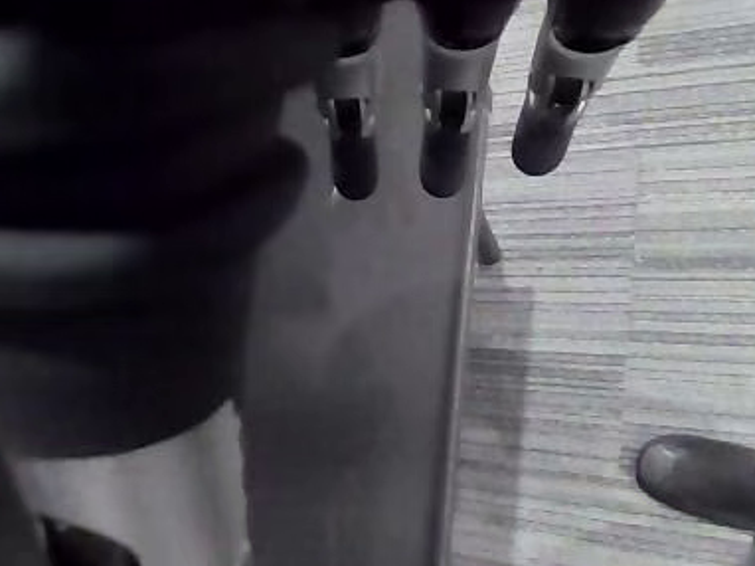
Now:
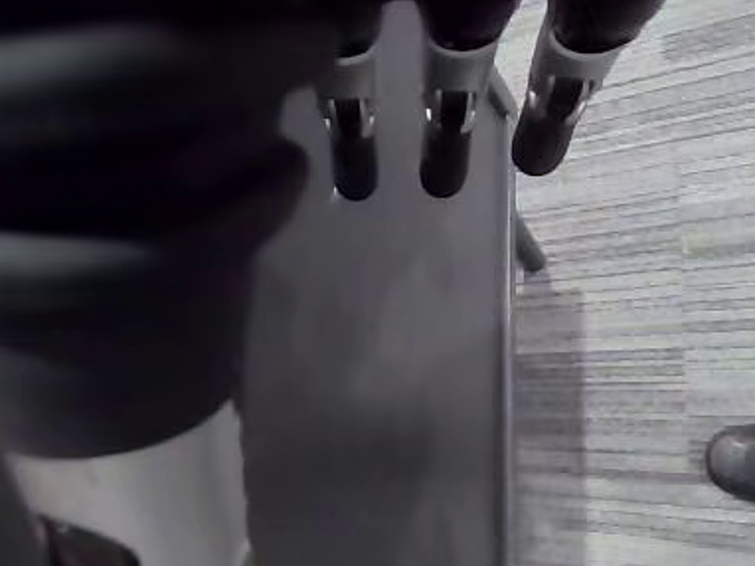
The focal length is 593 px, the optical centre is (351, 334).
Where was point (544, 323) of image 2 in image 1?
[495, 319]
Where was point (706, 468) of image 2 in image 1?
[635, 474]
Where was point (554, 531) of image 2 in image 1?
[484, 526]
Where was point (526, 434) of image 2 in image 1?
[466, 429]
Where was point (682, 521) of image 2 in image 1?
[607, 524]
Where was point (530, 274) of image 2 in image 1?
[486, 267]
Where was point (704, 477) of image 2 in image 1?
[632, 483]
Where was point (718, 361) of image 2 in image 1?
[657, 371]
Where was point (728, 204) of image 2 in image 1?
[683, 217]
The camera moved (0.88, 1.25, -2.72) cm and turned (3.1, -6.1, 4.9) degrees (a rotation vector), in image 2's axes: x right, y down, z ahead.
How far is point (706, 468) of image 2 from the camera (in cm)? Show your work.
Match in image 1: (635, 474)
Lens distortion: small
Corrected for the turn = (635, 474) rotated by (-3.1, 6.1, -4.9) degrees = (735, 488)
Disparity in x = 735 − 706 = 29 px
Pixels from centre = 735 − 351 = 384 px
Depth = (focal length × move right − pixels from centre × move ahead) ÷ disparity = (593 × 0.88 − 384 × (-2.72)) ÷ 29 = (521.84 − (-1044.48)) ÷ 29 = 1566.32 ÷ 29 = 54.0 cm
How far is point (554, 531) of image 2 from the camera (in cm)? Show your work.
Match in image 1: (484, 526)
Lens distortion: small
Corrected for the turn = (484, 526) rotated by (-3.1, 6.1, -4.9) degrees = (574, 553)
Disparity in y = 553 − 531 = 22 px
Pixels from centre = 553 − 334 = 219 px
Depth = (focal length × move down − pixels from centre × move ahead) ÷ disparity = (593 × 1.25 − 219 × (-2.72)) ÷ 22 = (741.25 − (-595.68)) ÷ 22 = 1336.93 ÷ 22 = 60.8 cm
